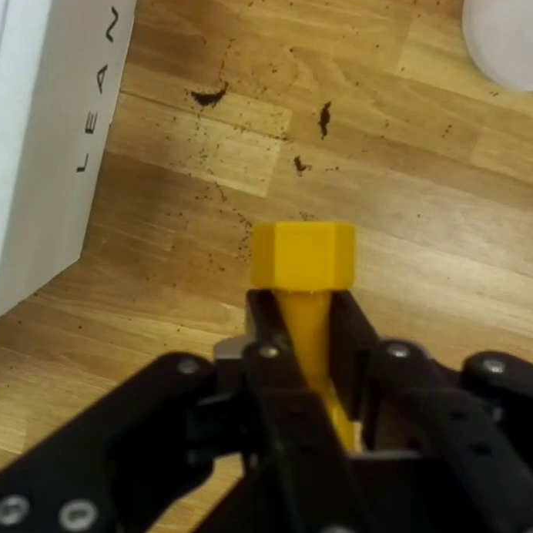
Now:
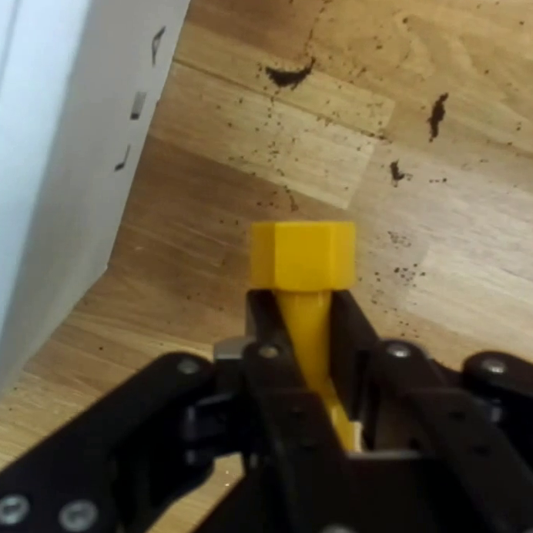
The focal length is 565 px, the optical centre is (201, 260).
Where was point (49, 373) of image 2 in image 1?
[38, 352]
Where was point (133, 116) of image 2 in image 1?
[88, 131]
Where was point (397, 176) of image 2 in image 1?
[300, 168]
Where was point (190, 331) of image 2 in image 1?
[152, 306]
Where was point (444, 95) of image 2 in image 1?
[328, 103]
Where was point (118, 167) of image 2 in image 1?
[79, 169]
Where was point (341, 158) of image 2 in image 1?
[255, 157]
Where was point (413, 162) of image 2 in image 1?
[311, 155]
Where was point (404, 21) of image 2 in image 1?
[291, 50]
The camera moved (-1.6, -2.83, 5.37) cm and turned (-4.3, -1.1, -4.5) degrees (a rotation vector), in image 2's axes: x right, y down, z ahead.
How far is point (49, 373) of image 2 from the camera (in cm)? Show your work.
Same point in image 1: (38, 352)
Lens distortion: small
Corrected for the turn = (38, 352) rotated by (4.3, 1.1, 4.5) degrees = (46, 296)
Disparity in y = 296 - 373 = -77 px
Pixels from centre = 296 - 260 = 36 px
Depth = (focal length × move down - pixels from centre × move ahead) / disparity = (565 × (-2.83) - 36 × 5.37) / (-77) = (-1598.95 - 193.32) / (-77) = -1792.27 / (-77) = 23.3 cm
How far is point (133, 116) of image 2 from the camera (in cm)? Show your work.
Same point in image 1: (88, 131)
Lens distortion: small
Corrected for the turn = (88, 131) rotated by (4.3, 1.1, 4.5) degrees = (109, 78)
Disparity in y = 78 - 116 = -38 px
Pixels from centre = 78 - 260 = -182 px
Depth = (focal length × move down - pixels from centre × move ahead) / disparity = (565 × (-2.83) - (-182) × 5.37) / (-38) = (-1598.95 - (-977.34)) / (-38) = -621.61 / (-38) = 16.4 cm
